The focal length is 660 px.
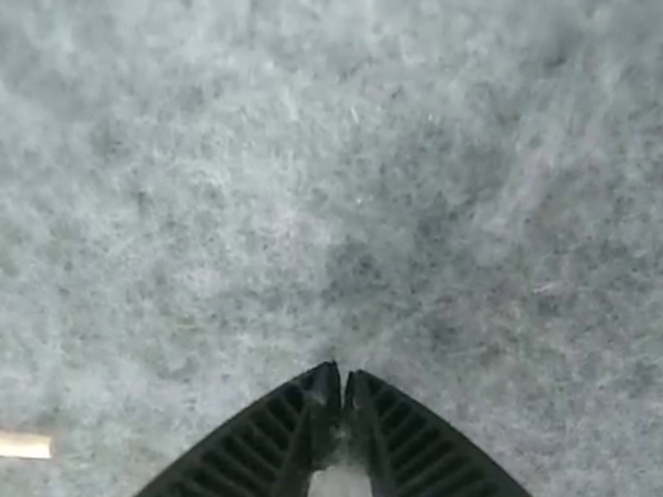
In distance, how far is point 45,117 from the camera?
12.3 cm

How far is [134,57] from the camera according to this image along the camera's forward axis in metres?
0.119

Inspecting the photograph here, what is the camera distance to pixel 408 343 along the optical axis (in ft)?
0.414

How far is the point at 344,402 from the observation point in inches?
5.08

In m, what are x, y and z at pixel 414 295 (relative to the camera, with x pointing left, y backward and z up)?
(-0.016, -0.124, -0.009)

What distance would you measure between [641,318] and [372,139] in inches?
2.42

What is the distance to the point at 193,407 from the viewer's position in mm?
133

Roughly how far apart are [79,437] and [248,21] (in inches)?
3.46

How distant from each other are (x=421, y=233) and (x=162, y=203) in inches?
1.90

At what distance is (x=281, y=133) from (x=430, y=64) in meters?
0.029

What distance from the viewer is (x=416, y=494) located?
0.300 feet

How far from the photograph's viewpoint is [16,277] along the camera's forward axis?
13.0cm

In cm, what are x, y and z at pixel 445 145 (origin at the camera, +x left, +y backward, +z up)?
(-2.0, -11.8, 1.9)

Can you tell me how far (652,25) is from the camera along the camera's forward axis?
0.109m

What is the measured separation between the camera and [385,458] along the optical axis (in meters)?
0.099

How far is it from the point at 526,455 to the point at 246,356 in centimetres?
6.0

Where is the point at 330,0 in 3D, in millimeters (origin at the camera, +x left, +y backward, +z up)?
(0, -114, 42)

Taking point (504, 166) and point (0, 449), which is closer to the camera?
point (504, 166)

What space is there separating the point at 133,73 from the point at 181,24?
0.012 meters
